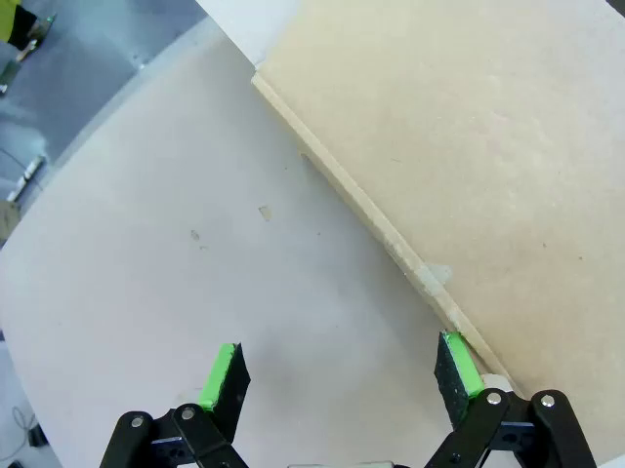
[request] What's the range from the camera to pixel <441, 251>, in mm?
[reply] ~126 mm
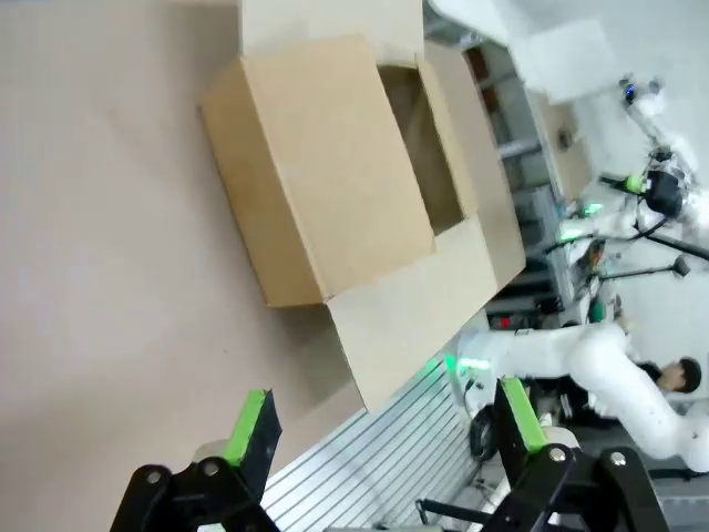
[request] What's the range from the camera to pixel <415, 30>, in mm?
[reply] ~536 mm
